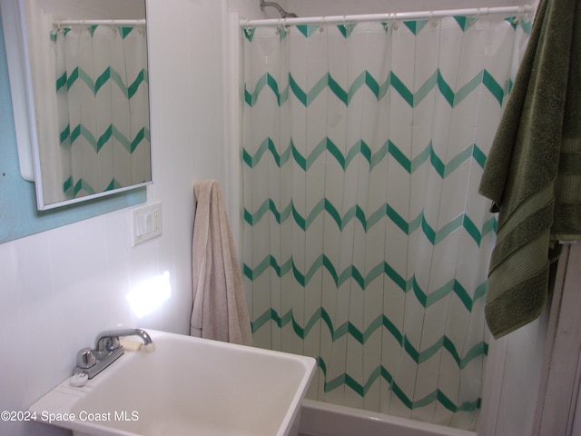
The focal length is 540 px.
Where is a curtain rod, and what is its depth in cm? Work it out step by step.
Position in the image: (387, 15)
Endpoints: (240, 24), (534, 10)
Size in the image = √((534 - 240)² + (24 - 10)²) = 294 px
True size ≈ 105.8 cm
Distance = focal length × true size / size in the image = 540 × 105.8 / 294 = 194.3 cm
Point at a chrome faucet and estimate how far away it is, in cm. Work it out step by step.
Position in the image: (107, 351)
Endpoints: (73, 370), (146, 331)
Size in the image = √((146 - 73)² + (370 - 331)²) = 83 px
True size ≈ 22.6 cm
Distance = focal length × true size / size in the image = 540 × 22.6 / 83 = 147.0 cm
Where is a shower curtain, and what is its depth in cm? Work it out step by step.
Position in the image: (377, 205)
Endpoints: (369, 24), (380, 409)
Size in the image = √((380 - 369)² + (409 - 24)²) = 385 px
True size ≈ 152.0 cm
Distance = focal length × true size / size in the image = 540 × 152.0 / 385 = 213.2 cm
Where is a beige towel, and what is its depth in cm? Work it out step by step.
Position in the image: (217, 272)
Endpoints: (206, 182), (224, 340)
Size in the image = √((224 - 206)² + (340 - 182)²) = 159 px
True size ≈ 57.6 cm
Distance = focal length × true size / size in the image = 540 × 57.6 / 159 = 195.6 cm
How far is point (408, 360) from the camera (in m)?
2.214
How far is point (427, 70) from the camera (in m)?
1.981
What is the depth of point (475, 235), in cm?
204.1
